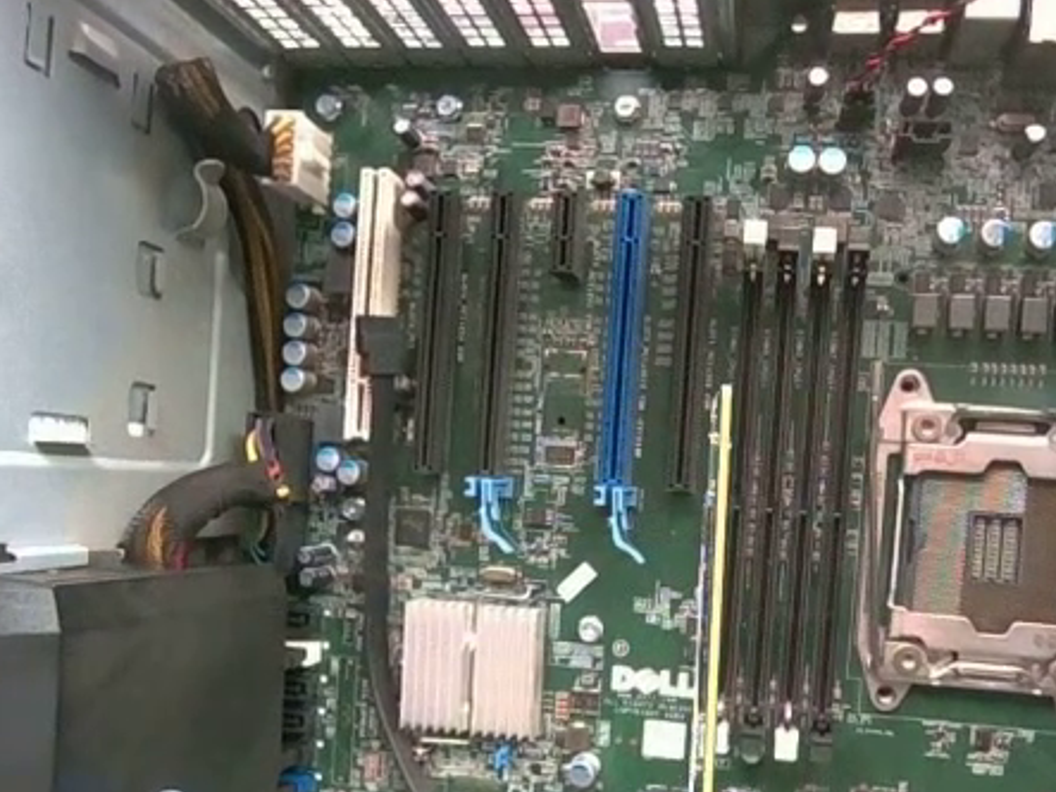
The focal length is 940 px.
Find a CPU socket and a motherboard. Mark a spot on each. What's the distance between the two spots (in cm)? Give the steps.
CPU socket: pixel (999, 509), depth ≈ 27.9 cm
Motherboard: pixel (809, 495), depth ≈ 28.7 cm
Difference in the image plane ≈ 5.6 cm
Depth difference = 28.7 − 27.9 = 0.8 cm
Total distance = √(difference in the image plane² + depth difference²) = √(5.6² + 0.8²) = 5.7 cm
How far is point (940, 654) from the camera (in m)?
0.281
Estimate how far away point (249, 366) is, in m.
0.308
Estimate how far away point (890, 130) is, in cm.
28.5
